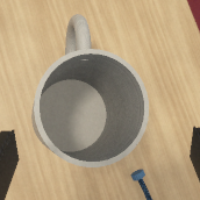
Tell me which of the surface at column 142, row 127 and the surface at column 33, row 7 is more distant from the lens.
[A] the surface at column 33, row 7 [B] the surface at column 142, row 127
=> A
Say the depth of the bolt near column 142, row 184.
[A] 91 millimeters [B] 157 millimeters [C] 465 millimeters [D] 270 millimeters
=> D
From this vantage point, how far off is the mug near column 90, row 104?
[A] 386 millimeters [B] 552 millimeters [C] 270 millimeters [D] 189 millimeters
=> C
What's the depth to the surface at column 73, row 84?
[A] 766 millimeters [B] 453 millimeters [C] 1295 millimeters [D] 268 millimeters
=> D
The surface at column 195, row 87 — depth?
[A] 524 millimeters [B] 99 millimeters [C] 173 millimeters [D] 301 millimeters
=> D
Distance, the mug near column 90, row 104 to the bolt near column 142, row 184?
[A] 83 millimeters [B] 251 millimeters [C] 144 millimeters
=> A
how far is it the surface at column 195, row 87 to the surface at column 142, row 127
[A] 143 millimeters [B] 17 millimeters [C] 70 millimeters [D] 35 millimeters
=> A
